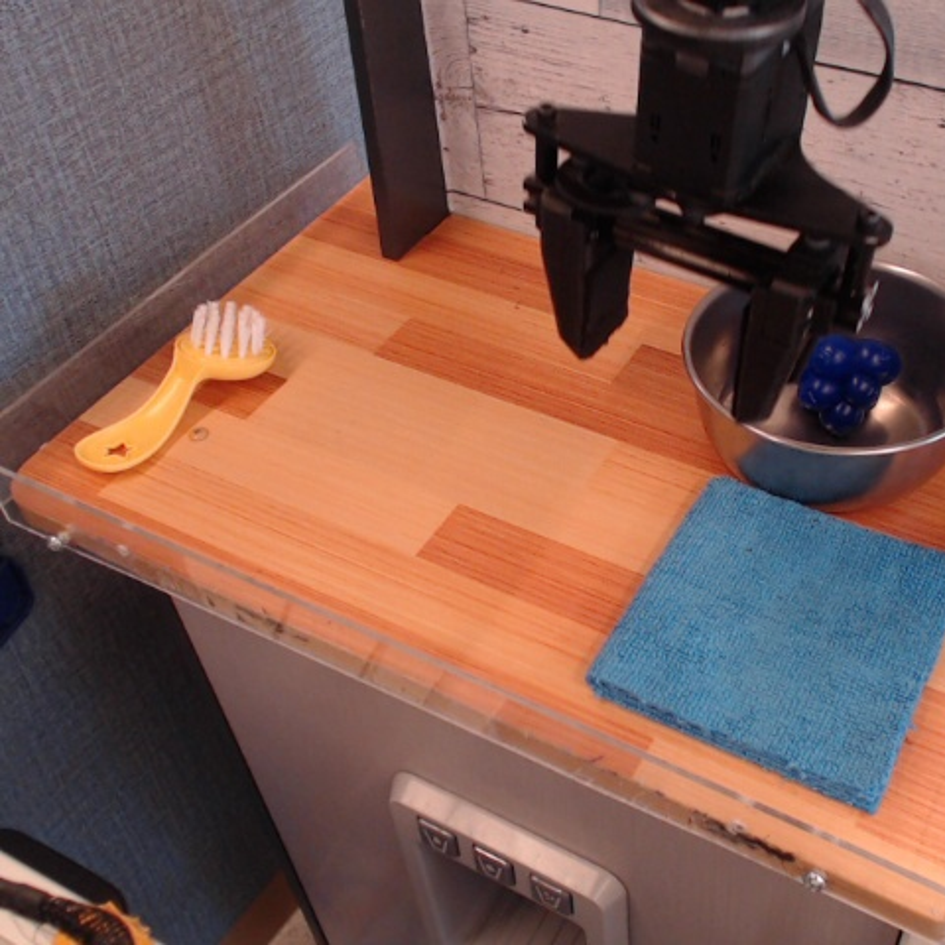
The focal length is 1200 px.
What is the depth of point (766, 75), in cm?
27.9
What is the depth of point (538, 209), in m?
0.33
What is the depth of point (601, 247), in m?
0.33
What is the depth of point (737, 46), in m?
0.26
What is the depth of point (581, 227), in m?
0.32
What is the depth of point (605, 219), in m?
0.32
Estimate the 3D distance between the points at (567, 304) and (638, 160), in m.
0.05
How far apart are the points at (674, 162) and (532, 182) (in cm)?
5.2
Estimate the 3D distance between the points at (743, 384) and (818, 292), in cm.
3.5
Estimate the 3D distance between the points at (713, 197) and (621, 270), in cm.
6.2
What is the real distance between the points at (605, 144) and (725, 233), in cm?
3.9
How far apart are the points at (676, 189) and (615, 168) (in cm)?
1.8
